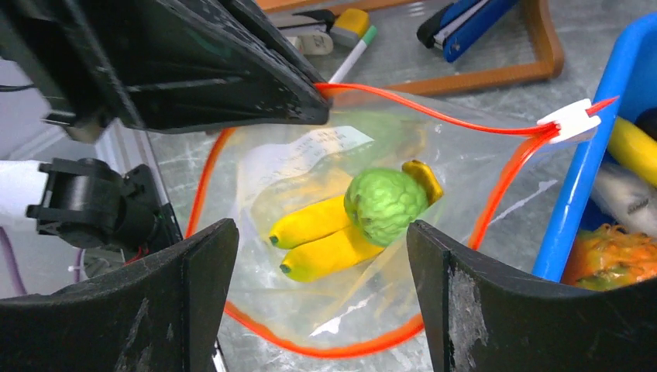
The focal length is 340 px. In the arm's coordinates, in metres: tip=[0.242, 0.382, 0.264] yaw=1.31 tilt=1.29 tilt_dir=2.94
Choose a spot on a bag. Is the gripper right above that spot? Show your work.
Bag: at (345, 315)
Spot straight below the gripper: (378, 289)
Offset right in the image ≈ -0.038 m
Offset up in the image ≈ -0.027 m
Image right, in the arm's axes = (cos(yaw), sin(yaw)) = (cos(1.31), sin(1.31)) = (0.258, 0.966)
Image up, in the arm's axes = (-sin(yaw), cos(yaw)) = (-0.966, 0.258)
Move = offset right × image right + offset up × image up = -0.038 × (0.258, 0.966) + (-0.027) × (-0.966, 0.258) = (0.016, -0.044) m
Target = tip + move = (0.242, 0.382) + (0.016, -0.044) = (0.258, 0.338) m
Distance to move = √(0.016² + (-0.044)²) = 0.047 m
Lined up (within 0.02 m)? 0.047 ≥ 0.02, so no
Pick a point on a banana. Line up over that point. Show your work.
Banana: at (633, 146)
Spot straight below the gripper: (378, 289)
Offset right in the image ≈ 0.269 m
Offset up in the image ≈ 0.127 m
Image right, in the arm's axes = (cos(yaw), sin(yaw)) = (cos(1.31), sin(1.31)) = (0.258, 0.966)
Image up, in the arm's axes = (-sin(yaw), cos(yaw)) = (-0.966, 0.258)
Move = offset right × image right + offset up × image up = 0.269 × (0.258, 0.966) + 0.127 × (-0.966, 0.258) = (-0.053, 0.293) m
Target = tip + move = (0.242, 0.382) + (-0.053, 0.293) = (0.189, 0.675) m
Distance to move = √((-0.053)² + 0.293²) = 0.298 m
Lined up already (within 0.02 m)? 0.298 ≥ 0.02, so no
